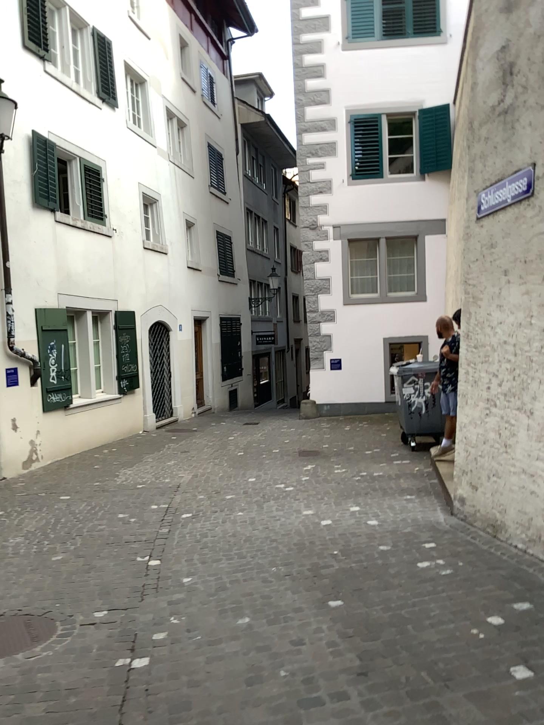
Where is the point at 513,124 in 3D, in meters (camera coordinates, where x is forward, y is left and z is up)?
(4.47, -1.80, 1.71)

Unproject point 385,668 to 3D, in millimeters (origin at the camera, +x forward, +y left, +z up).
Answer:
(2820, -537, -1472)

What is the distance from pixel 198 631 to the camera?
3.42 m

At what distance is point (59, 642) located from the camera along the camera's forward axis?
3344 mm

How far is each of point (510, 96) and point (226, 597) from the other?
4.13m

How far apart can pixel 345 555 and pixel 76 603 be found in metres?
1.98

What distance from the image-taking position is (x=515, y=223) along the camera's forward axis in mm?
4387

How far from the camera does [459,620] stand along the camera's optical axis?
3305 mm

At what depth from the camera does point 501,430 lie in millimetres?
4520

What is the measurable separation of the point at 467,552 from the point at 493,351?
5.03 ft

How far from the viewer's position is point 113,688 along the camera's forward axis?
285 centimetres

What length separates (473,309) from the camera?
191 inches

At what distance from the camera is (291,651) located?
3.07 m

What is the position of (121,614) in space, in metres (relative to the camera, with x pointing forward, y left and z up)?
(3.75, 0.93, -1.62)

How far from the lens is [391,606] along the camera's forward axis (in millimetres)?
3570
